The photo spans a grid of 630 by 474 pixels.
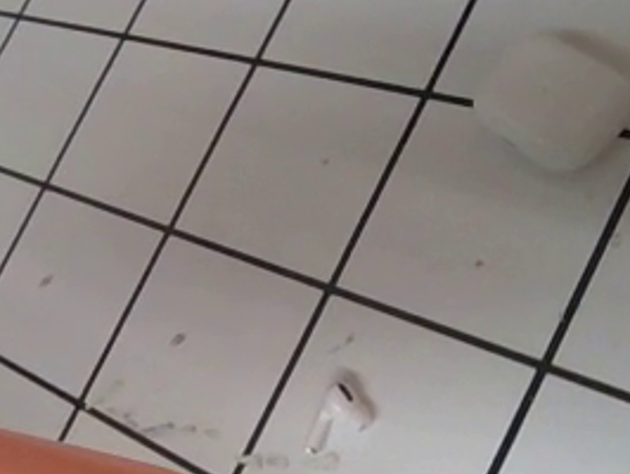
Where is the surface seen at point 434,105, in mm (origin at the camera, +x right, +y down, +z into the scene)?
(52, -59, 446)

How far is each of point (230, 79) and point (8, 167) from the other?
0.504ft

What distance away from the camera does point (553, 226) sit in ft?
1.311

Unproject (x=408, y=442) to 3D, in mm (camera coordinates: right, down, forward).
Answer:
(37, 83, 384)

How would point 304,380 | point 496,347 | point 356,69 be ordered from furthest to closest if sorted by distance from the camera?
point 356,69 → point 304,380 → point 496,347

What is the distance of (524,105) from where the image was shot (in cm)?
40.9

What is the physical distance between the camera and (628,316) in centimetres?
37.3

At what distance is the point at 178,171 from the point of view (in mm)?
494

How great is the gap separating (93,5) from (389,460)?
34.6cm

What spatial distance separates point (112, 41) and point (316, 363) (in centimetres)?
25.5

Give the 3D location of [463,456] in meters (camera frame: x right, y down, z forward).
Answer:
(0.057, 0.086, 0.373)

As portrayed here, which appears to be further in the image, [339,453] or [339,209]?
[339,209]

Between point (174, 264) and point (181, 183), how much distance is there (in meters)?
0.046

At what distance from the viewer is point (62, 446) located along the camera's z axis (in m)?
0.095

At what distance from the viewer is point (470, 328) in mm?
395

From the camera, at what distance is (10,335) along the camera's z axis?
497 millimetres

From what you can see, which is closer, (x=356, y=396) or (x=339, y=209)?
(x=356, y=396)

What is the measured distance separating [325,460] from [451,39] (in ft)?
0.665

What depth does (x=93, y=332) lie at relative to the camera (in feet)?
1.552

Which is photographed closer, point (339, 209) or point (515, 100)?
point (515, 100)

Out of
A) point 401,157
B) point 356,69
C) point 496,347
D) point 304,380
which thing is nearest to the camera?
point 496,347

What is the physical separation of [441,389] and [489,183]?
9.2 centimetres

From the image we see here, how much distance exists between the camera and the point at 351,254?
43.1 cm
